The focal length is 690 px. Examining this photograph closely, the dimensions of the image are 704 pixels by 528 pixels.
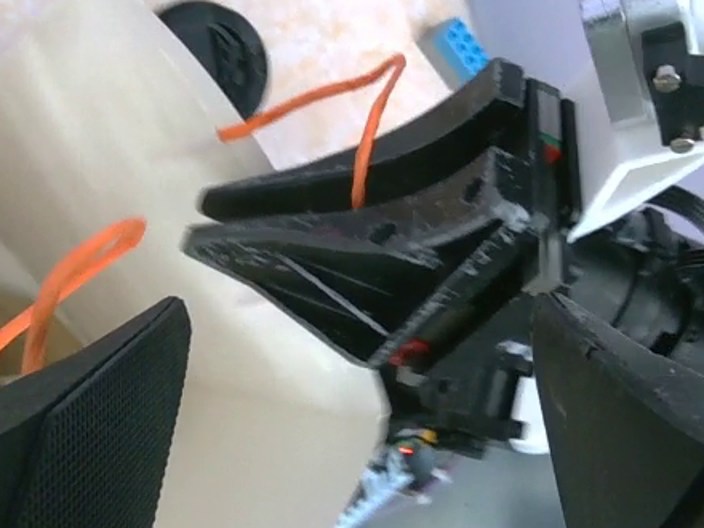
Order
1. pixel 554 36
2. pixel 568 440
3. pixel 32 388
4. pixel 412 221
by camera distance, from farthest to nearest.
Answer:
pixel 554 36, pixel 412 221, pixel 568 440, pixel 32 388

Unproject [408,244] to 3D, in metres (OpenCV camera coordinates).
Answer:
(0.016, -0.006, 0.199)

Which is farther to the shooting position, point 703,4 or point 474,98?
point 474,98

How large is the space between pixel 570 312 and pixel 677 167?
0.220ft

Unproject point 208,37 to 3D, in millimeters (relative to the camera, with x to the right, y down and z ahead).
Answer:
(-91, -144, 433)

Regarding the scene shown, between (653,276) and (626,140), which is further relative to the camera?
(653,276)

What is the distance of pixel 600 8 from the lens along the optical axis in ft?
0.494

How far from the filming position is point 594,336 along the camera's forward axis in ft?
0.379

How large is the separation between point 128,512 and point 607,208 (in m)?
0.142

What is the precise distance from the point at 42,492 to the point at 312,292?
15.9 cm

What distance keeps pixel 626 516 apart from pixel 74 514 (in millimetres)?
75

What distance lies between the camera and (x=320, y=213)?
22.4cm

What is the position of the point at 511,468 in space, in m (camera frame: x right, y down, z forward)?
(0.171, 0.218, 0.753)

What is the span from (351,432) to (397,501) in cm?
37.8

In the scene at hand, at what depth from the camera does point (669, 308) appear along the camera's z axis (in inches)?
8.83

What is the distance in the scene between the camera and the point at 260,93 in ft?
1.492

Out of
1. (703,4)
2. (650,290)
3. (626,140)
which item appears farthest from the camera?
(650,290)

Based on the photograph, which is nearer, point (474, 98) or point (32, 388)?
point (32, 388)

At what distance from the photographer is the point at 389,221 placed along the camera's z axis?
0.682ft

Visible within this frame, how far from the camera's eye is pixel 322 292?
23.7 cm

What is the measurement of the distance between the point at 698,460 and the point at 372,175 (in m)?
0.163

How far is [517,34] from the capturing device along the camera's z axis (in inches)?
30.47

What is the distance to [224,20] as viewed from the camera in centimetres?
43.7
